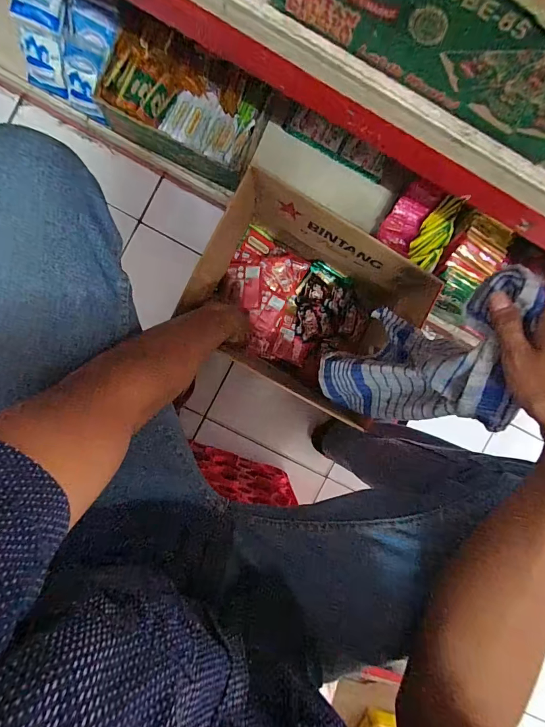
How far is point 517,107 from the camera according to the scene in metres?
0.265

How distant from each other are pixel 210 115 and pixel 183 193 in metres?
0.172

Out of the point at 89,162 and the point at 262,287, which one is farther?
the point at 89,162

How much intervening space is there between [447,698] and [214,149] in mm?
730

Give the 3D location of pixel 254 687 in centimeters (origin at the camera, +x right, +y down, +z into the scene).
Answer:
(-1.2, 21.4, 24.5)

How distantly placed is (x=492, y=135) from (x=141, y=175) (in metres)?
0.676

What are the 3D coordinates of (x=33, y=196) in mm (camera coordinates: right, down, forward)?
(-169, -118, 263)

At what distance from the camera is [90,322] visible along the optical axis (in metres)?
0.312

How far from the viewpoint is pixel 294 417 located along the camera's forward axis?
44.55 inches

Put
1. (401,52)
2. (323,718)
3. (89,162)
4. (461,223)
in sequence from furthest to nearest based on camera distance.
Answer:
(89,162), (461,223), (401,52), (323,718)

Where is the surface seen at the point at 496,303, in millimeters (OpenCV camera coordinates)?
(201, -53, 331)

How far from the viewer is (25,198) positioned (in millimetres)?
261

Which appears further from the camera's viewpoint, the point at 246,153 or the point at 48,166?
the point at 246,153

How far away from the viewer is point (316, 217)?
0.542m

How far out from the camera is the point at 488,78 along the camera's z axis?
25.5cm

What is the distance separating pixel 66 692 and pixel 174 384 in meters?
0.219

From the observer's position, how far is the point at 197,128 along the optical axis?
0.606m

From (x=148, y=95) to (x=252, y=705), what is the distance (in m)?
0.760

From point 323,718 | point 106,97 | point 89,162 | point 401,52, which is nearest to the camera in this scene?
point 323,718

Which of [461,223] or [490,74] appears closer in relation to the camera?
[490,74]

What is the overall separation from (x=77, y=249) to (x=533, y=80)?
340 millimetres

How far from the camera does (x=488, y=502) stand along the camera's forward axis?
1.116 feet

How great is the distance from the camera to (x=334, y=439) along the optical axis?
72.2cm
